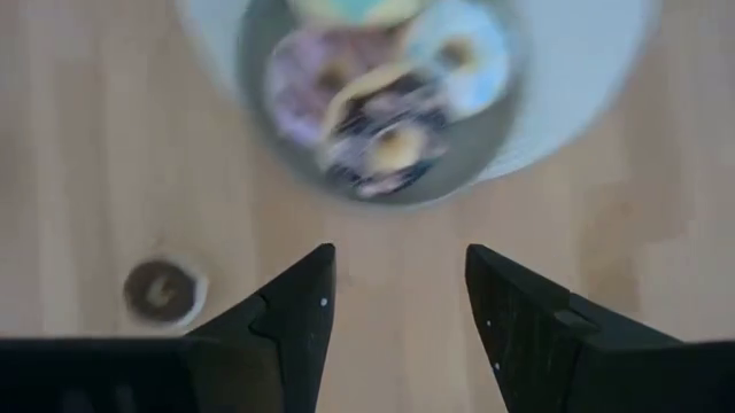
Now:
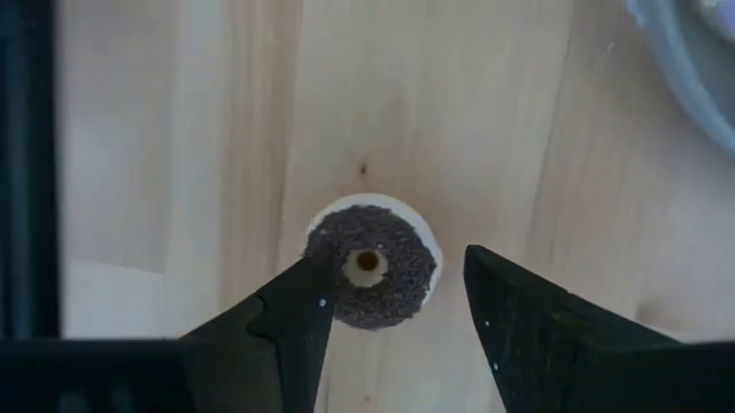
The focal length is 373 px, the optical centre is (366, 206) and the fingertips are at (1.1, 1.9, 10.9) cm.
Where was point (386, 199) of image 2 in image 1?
[174, 254]
